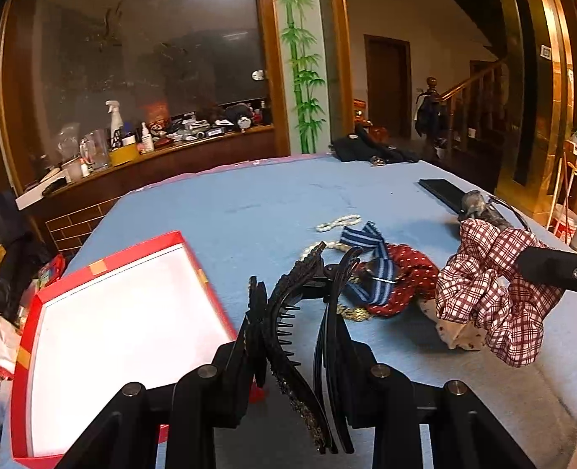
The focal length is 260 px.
distance camera to the point at <447, 132> - 244.1 cm
can see the red dotted scrunchie - yes
desk (x, y) - <254, 201>
the blue striped ribbon camera distance - 30.4 cm
farther from lens, the point at <403, 121> or the point at <435, 374> - the point at <403, 121>
